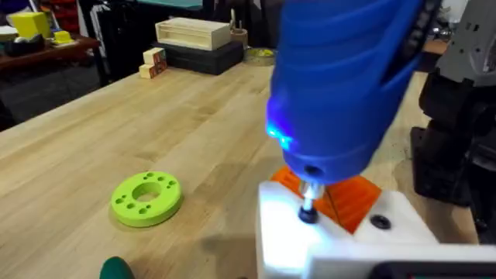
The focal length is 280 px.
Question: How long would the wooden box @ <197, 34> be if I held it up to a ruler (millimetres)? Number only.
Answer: 218

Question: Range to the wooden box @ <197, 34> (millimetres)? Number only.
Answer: 770

